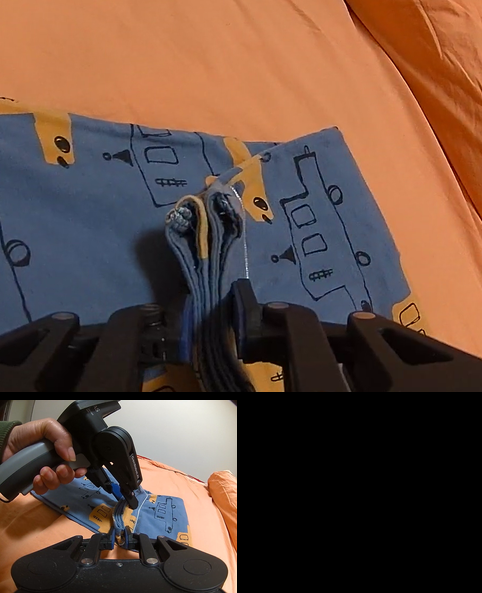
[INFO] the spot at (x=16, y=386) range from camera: 5.9 centimeters
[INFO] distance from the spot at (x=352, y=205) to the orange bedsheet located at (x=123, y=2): 20.2 centimeters
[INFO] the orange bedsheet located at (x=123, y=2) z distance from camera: 24.3 centimeters
